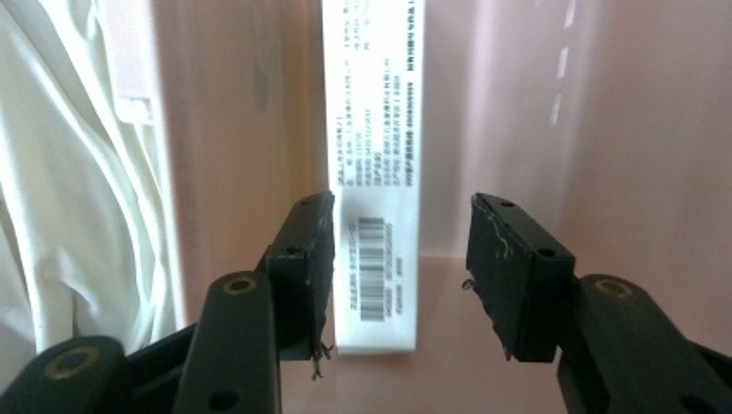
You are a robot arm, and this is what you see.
range the crumpled white plastic bag at pixel (78, 188) to the surface at (82, 295) = 6.9 cm
depth to the barcode at pixel (372, 269) = 12.3 cm
the surface at (372, 264) depth (from camera) = 12.2 cm
the crumpled white plastic bag at pixel (78, 188) camera range = 21.3 cm
viewer distance to the surface at (82, 295) = 23.2 cm
the surface at (394, 238) camera range = 11.9 cm
